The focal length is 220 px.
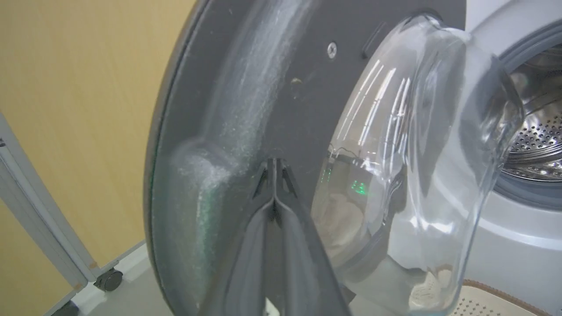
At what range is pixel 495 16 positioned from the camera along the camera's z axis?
310 mm

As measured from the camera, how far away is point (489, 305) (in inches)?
16.16

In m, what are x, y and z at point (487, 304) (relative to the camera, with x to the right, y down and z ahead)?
(0.437, 0.320, 0.412)

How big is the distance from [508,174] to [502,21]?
290 mm

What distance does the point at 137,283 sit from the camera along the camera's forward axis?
654 millimetres

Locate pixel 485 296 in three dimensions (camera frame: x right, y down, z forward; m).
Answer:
(0.428, 0.298, 0.408)

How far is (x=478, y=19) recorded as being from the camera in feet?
1.043

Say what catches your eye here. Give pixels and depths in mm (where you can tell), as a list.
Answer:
- yellow wall [79, 109]
- caster [108, 279]: 657 mm

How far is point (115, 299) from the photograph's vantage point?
61.3 cm

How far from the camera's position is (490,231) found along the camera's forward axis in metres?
0.432

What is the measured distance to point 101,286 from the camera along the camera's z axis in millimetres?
651

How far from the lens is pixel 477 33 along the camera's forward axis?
1.092 ft
